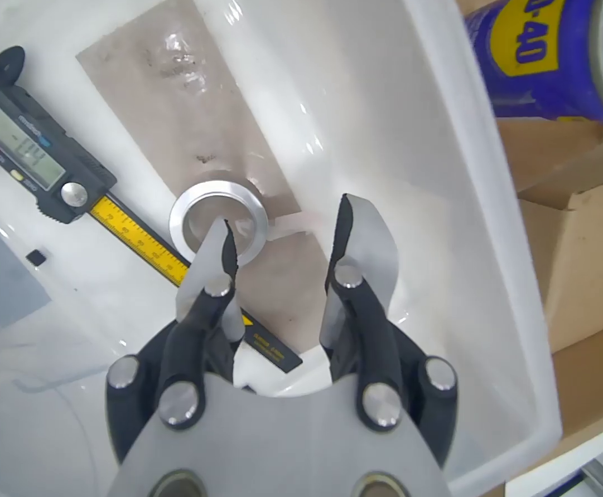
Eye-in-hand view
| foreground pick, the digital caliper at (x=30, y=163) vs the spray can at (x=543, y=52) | The spray can |
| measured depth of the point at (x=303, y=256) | 17 centimetres |
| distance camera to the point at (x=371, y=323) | 8 centimetres |
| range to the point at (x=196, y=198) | 13 centimetres |
